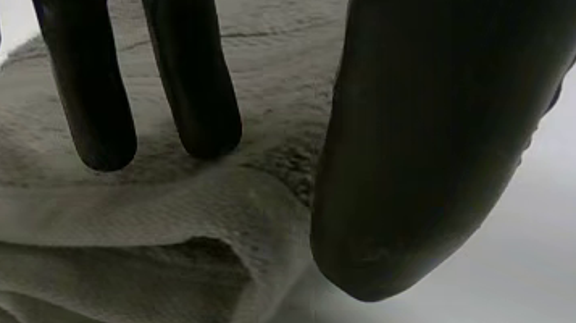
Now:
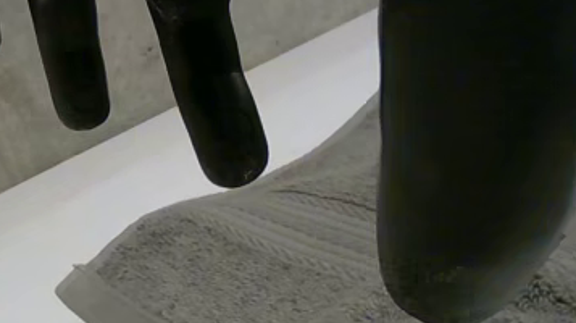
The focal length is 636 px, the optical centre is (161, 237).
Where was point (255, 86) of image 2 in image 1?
out of view
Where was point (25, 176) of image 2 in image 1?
out of view
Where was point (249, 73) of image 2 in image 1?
out of view
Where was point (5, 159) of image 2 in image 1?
out of view
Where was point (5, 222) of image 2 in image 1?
out of view
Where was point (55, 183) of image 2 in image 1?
out of view
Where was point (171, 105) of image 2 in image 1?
out of view
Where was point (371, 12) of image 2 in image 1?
out of view
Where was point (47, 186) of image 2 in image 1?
out of view
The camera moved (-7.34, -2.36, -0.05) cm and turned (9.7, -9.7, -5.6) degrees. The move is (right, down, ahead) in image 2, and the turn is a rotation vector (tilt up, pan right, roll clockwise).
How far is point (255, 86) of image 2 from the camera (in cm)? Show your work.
Same point in image 1: out of view, so can't triangulate
Estimated depth ≈ 75.8 cm
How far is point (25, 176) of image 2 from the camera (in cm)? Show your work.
Same point in image 1: out of view, so can't triangulate
Estimated depth ≈ 73.7 cm
